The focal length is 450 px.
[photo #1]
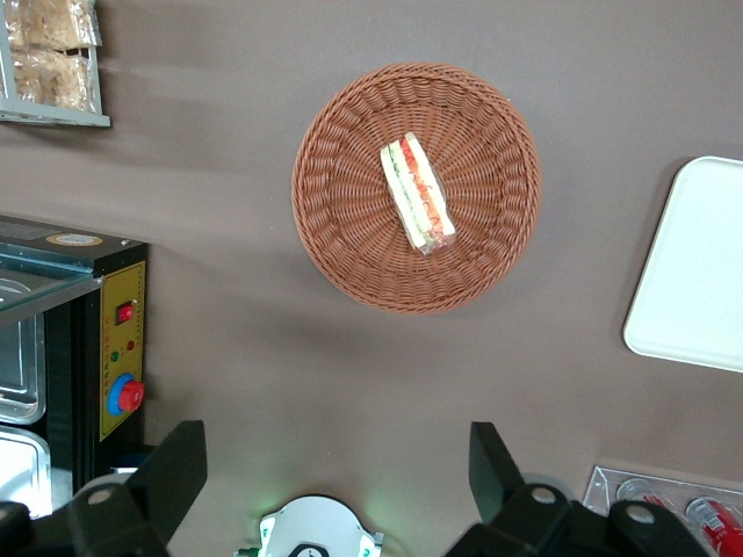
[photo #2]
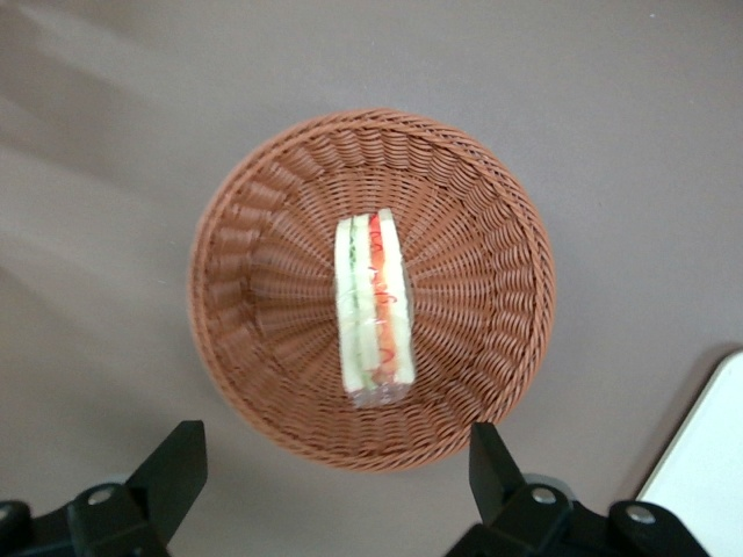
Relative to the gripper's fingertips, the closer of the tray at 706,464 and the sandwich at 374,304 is the sandwich.
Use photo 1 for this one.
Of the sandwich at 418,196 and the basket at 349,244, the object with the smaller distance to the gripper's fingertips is the sandwich.
